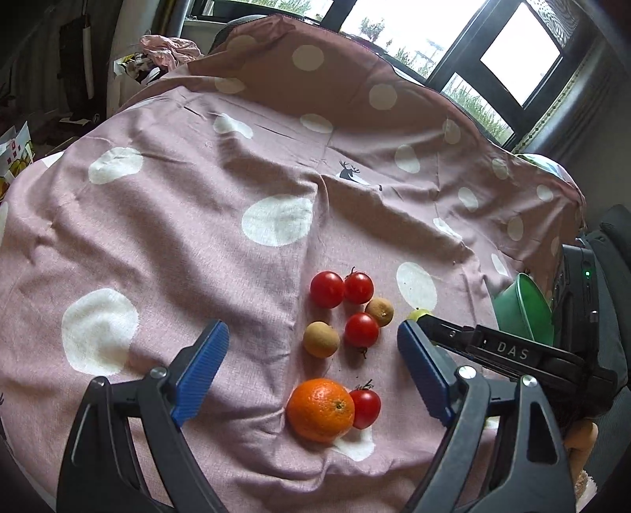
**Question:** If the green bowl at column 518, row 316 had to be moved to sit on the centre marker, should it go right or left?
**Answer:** Left.

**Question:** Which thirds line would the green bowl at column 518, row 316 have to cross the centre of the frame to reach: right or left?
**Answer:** Left.

